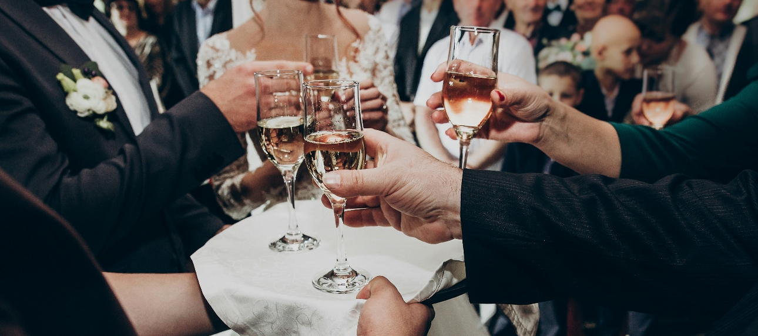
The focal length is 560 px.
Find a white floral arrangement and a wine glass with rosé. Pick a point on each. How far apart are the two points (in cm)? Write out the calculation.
White floral arrangement: pixel (88, 93), depth ≈ 66.7 cm
Wine glass with rosé: pixel (470, 82), depth ≈ 61.6 cm
Gap across the image ≈ 44.8 cm
Depth gap = 66.7 - 61.6 = 5.1 cm
Straight-line distance = √(gap across the image² + depth gap²) = √(44.8² + 5.1²) = 45.1 cm
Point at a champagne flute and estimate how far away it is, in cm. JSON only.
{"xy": [331, 156], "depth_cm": 49.8}
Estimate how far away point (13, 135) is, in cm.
61.1
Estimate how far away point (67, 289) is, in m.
0.332
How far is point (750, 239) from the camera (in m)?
0.500
